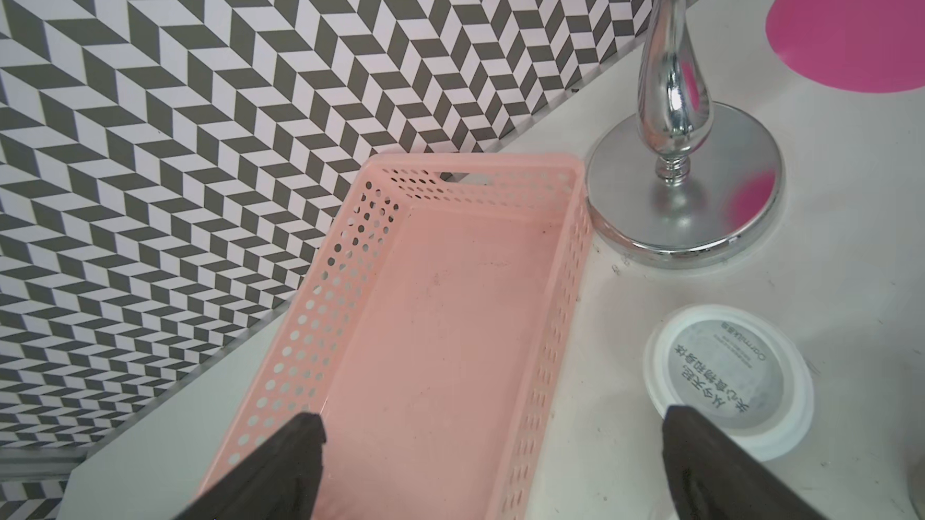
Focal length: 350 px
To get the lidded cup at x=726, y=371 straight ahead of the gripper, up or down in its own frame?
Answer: down
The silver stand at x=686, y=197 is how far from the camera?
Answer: 277 mm
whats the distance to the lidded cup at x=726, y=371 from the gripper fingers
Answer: 156 mm
